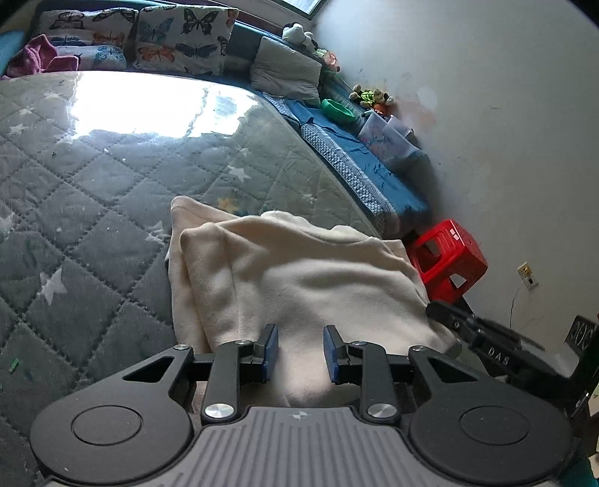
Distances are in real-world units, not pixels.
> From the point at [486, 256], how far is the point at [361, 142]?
120.4 centimeters
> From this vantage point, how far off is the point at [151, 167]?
21.7 centimeters
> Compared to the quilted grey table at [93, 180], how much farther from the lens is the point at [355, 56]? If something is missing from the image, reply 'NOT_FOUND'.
178.2 centimeters
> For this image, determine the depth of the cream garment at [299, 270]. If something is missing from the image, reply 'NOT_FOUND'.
20.8 centimeters
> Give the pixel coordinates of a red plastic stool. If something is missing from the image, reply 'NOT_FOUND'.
[445, 258]
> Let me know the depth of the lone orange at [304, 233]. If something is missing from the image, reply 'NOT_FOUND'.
NOT_FOUND
